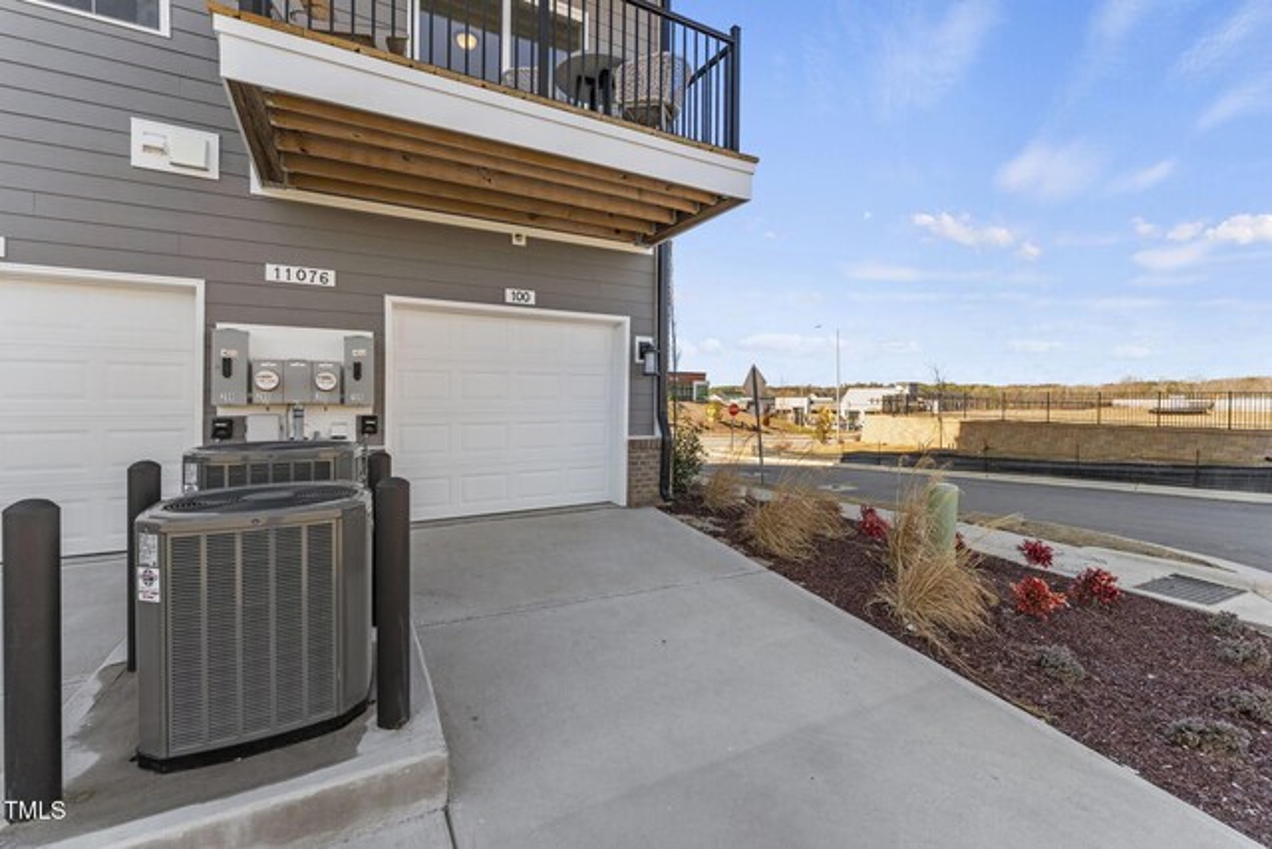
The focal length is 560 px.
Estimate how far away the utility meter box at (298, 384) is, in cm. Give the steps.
Edges: (298, 359), (298, 404)
Real span ≈ 37.1 cm
Span in pixels = 404 - 359 = 45 px
Depth = focal length * real span / span in pixels = 560 * 37.1 / 45 = 461.7 cm
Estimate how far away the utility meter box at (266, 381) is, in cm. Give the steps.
Edges: (266, 359), (266, 404)
Real span ≈ 36.5 cm
Span in pixels = 404 - 359 = 45 px
Depth = focal length * real span / span in pixels = 560 * 36.5 / 45 = 454.2 cm
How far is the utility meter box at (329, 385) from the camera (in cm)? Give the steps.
Edges: (327, 360), (327, 404)
Real span ≈ 37.0 cm
Span in pixels = 404 - 360 = 44 px
Depth = focal length * real span / span in pixels = 560 * 37.0 / 44 = 470.9 cm
